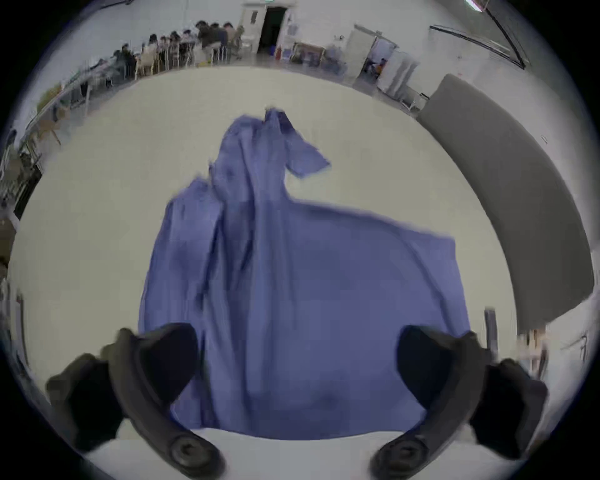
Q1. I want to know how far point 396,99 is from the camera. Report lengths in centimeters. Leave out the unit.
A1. 430.4

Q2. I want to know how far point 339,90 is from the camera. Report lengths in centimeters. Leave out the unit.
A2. 68.1

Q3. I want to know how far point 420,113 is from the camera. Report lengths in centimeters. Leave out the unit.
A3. 89.3

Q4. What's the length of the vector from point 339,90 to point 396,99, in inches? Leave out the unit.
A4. 251.2

